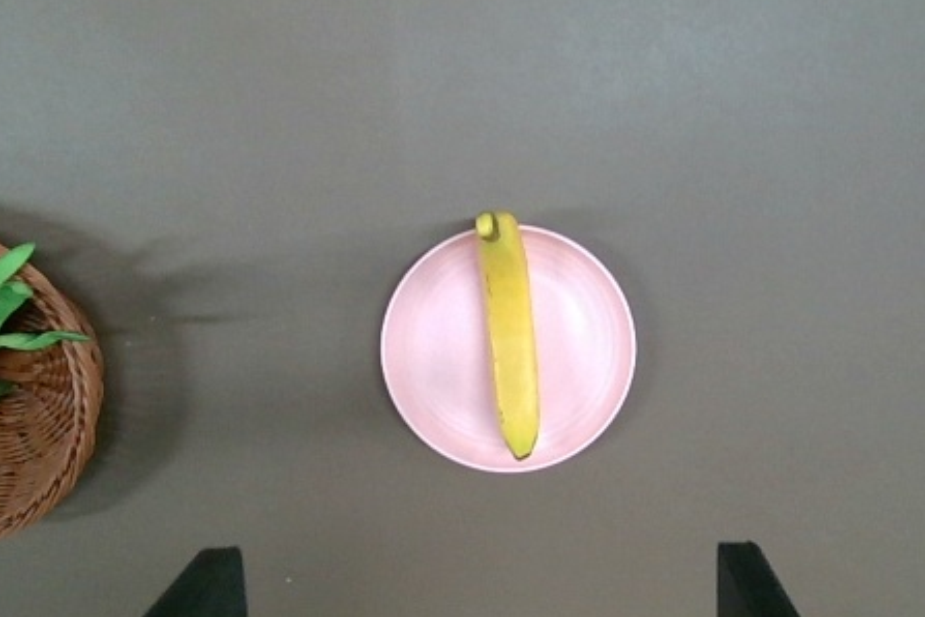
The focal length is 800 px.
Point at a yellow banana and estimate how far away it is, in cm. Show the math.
Pixel: (512, 332)
Edges: (497, 212), (525, 455)
Size in the image = sqrt((525 - 497)**2 + (455 - 212)**2) = 245 px
True size ~ 18.7 cm
Distance from the camera = focal length * true size / size in the image = 800 * 18.7 / 245 = 61.1 cm
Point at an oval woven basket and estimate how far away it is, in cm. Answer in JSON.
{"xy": [15, 475], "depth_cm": 62.6}
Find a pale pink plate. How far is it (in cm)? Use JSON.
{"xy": [582, 369], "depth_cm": 63.9}
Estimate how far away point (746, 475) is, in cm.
66.5
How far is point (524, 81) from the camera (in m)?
0.617
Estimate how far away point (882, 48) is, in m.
0.617
